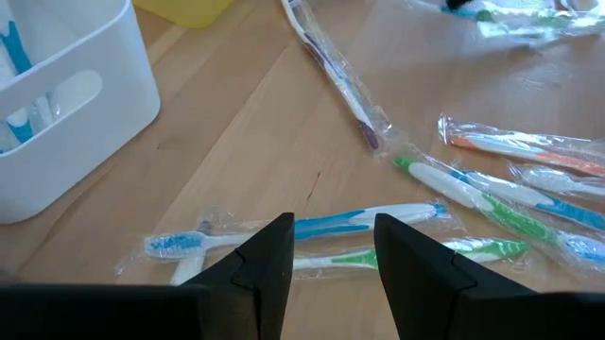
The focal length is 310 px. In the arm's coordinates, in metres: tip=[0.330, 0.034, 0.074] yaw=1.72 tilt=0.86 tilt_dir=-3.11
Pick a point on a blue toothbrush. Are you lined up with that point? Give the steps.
Blue toothbrush: at (321, 224)
Where the gripper would land if lowered straight down: (304, 270)
Error right in the picture ≈ 0.009 m
Error up in the picture ≈ 0.026 m
Picture right, in the arm's axes = (cos(yaw), sin(yaw)) = (cos(1.72), sin(1.72)) = (-0.149, 0.989)
Picture up, in the arm's axes = (-sin(yaw), cos(yaw)) = (-0.989, -0.149)
Move = error right * picture right + error up * picture up = 0.009 * (-0.149, 0.989) + 0.026 * (-0.989, -0.149) = (-0.027, 0.005) m
Goal = tip + move = (0.330, 0.034) + (-0.027, 0.005) = (0.303, 0.039) m
Length of the move = sqrt((-0.027)^2 + 0.005^2) = 0.027 m
Lined up (within 0.02 m)? 0.027 >= 0.02, so no
